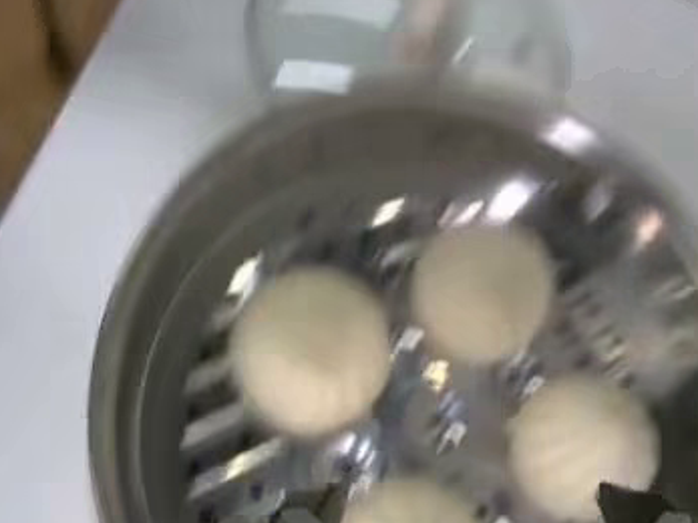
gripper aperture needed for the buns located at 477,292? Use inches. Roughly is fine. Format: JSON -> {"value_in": 3}
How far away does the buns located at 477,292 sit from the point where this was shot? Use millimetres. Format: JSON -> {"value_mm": 332}
